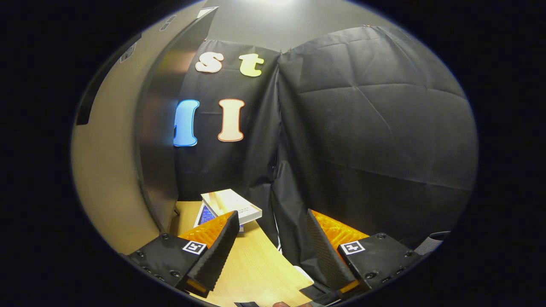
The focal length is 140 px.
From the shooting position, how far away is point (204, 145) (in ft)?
2.402

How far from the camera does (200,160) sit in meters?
0.729

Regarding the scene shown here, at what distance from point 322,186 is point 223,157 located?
0.608 metres

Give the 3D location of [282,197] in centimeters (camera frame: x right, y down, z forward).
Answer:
(5.7, 31.6, 88.4)

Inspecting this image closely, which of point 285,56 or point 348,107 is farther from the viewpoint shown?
point 285,56

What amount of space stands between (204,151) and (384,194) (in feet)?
3.053

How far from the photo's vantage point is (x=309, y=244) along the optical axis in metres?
0.718

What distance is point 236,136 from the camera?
0.841m

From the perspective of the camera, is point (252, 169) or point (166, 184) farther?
point (252, 169)

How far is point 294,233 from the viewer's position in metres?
0.791

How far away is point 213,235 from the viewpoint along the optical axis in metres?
0.088

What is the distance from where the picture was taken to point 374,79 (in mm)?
348

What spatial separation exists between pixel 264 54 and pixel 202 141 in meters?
0.939

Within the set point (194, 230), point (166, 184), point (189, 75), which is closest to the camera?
point (194, 230)

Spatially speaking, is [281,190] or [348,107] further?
[281,190]

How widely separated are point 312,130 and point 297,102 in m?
0.223

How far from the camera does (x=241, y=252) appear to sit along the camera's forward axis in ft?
1.224

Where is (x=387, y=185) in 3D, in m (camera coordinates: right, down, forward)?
(0.414, 0.118, 0.355)

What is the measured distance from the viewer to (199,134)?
70.5 centimetres

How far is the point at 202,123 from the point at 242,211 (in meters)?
0.594

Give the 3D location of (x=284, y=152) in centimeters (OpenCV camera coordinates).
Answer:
(7.2, -3.3, 92.5)

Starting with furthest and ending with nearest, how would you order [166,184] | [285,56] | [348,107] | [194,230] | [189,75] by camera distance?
[285,56]
[189,75]
[348,107]
[166,184]
[194,230]

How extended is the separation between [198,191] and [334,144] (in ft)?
2.698
